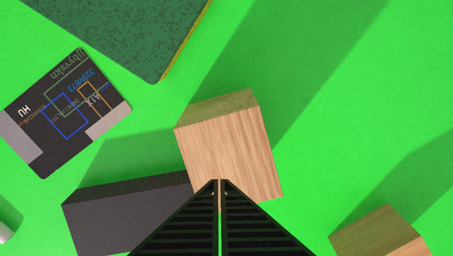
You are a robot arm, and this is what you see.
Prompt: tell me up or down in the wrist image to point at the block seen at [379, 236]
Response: down

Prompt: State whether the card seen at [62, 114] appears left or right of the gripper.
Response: left

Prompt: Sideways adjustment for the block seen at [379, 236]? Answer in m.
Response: right: 0.11m

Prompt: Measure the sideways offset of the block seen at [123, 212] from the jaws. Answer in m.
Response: left: 0.06m

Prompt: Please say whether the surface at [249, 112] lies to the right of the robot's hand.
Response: yes

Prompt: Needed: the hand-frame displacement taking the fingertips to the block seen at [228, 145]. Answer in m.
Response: right: 0.01m, up: 0.01m, forward: 0.03m

